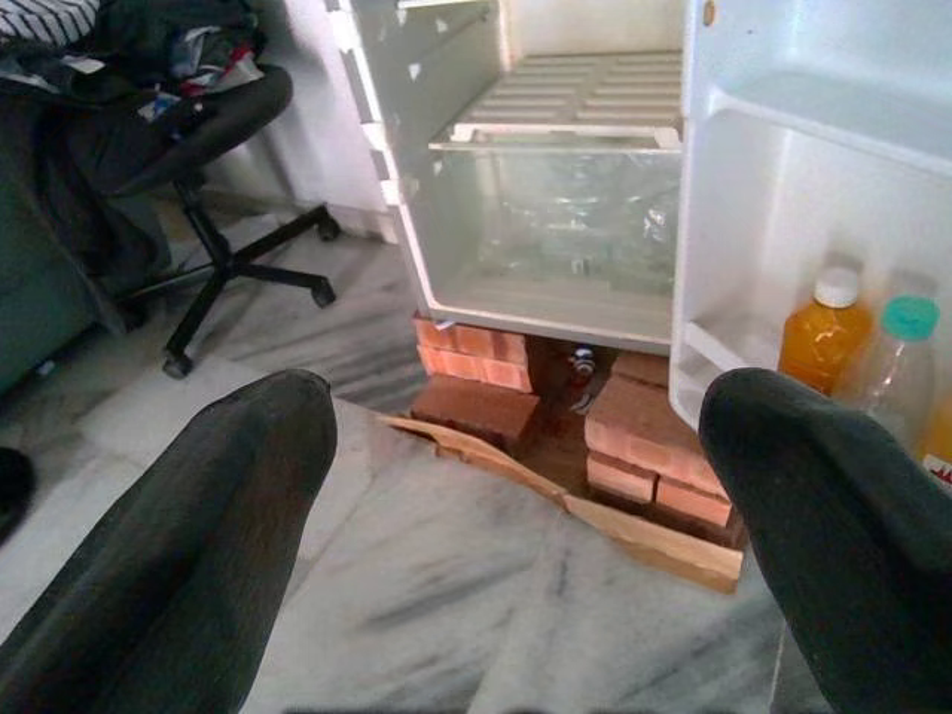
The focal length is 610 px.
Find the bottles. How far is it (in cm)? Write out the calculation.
Pixel: (821, 329)
Edge pixels: (801, 307), (861, 350)
Size in pixels = sqrt((861 - 801)^2 + (350 - 307)^2) = 74 px
True size ≈ 5.3 cm
Distance from the camera = focal length * true size / size in pixels = 610 * 5.3 / 74 = 43.7 cm
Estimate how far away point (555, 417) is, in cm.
102.2
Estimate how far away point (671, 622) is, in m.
0.767
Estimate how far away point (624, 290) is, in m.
0.860
